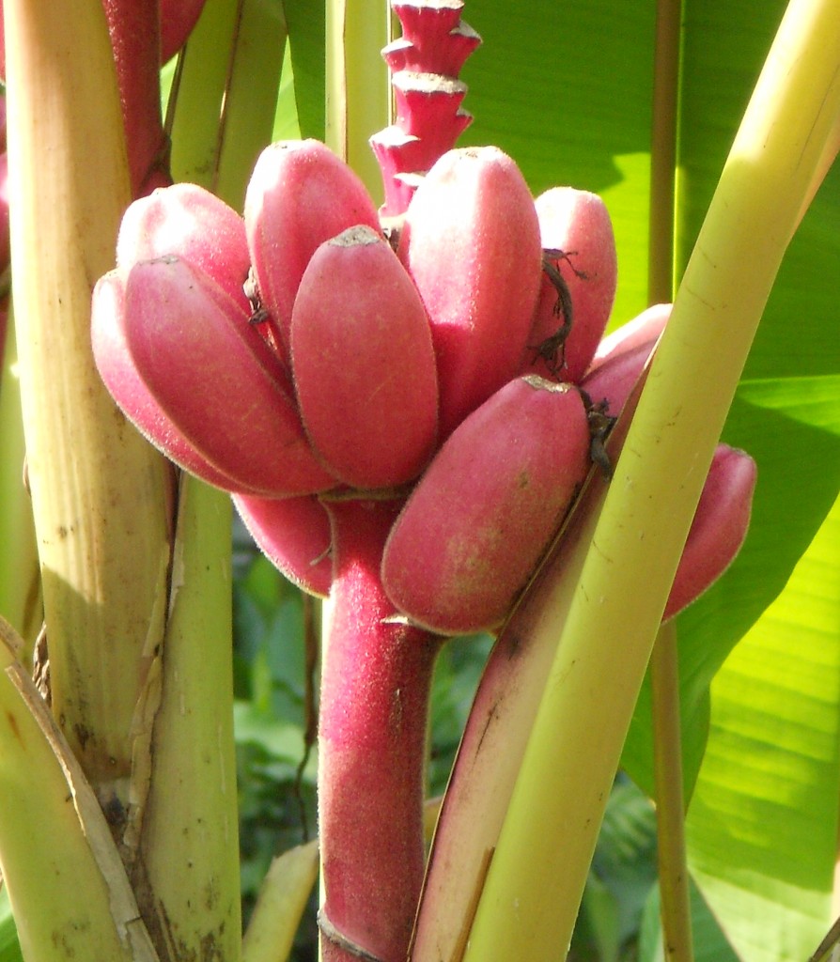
Input: Find the distance between the pink banana located at column 474, row 271 and the camera. Give it in centimeters. Tell me briefly.
Output: I'd say 48.2 cm.
Input: Which one is closer to the lens, the surface at column 63, row 251 or the pink banana bunch located at column 381, row 363, in this image? Tell me briefly.
Output: The pink banana bunch located at column 381, row 363 is closest.
Input: Depth estimate for the surface at column 190, row 644, please. Give it in centimeters. Tell me briefly.
Output: I'd estimate 63.0 cm.
Input: What depth would a depth sensor at the camera report for the surface at column 478, row 537, in centimeters? Tell me briefly.
Output: That's 47.5 cm.
